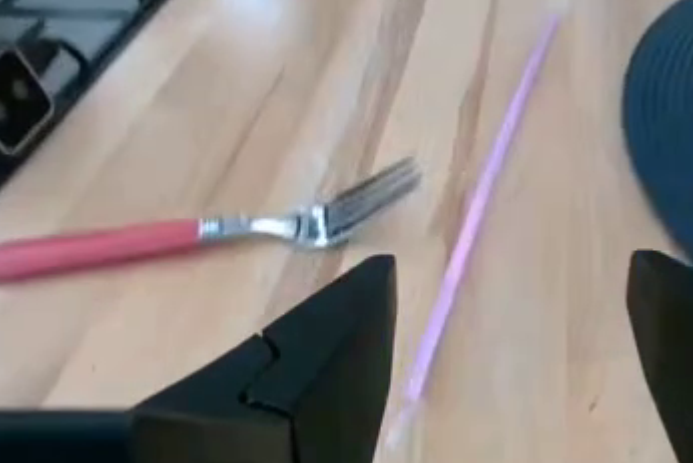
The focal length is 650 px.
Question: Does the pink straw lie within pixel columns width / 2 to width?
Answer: yes

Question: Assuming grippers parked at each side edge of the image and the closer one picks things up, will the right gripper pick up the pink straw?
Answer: yes

